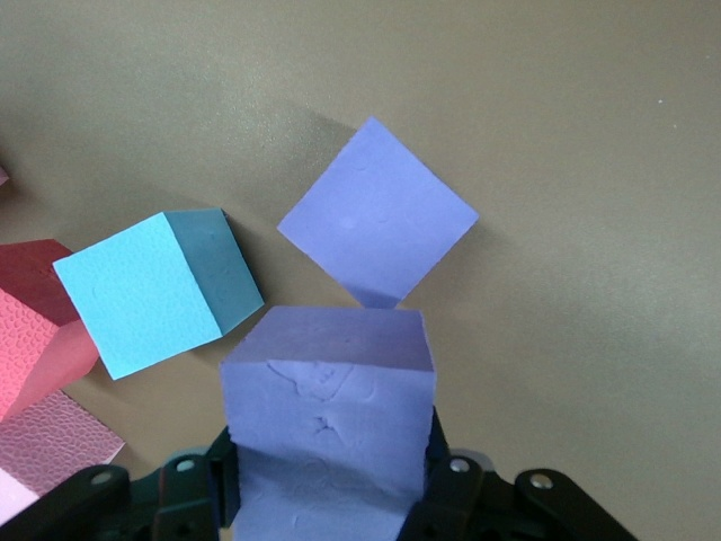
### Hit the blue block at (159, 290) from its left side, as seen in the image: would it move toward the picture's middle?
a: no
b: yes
b

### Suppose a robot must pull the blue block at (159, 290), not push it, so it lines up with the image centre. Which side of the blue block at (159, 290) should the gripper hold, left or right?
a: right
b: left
a

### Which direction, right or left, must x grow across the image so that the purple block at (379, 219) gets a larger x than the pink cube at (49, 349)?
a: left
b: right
b

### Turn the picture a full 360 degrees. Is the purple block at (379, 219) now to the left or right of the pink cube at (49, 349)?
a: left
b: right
b

